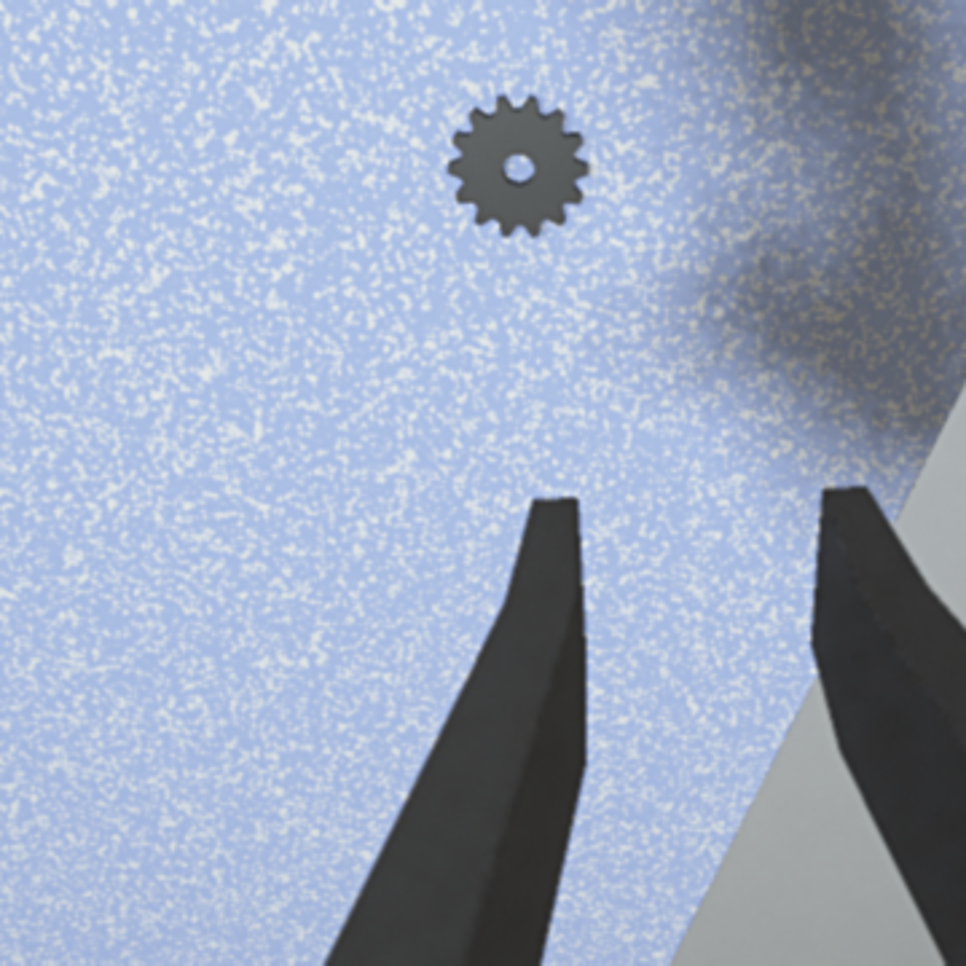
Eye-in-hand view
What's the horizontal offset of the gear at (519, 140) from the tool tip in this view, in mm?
Roughly 36 mm left.
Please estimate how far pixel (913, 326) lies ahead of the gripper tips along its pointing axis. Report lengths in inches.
11.0 in ahead.
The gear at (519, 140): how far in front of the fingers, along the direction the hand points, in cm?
27.0 cm forward.
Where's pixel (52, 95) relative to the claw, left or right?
It's left for pixel (52, 95).
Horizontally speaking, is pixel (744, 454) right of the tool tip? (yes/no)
yes
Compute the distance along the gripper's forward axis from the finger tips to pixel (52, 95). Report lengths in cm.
27.4 cm more.
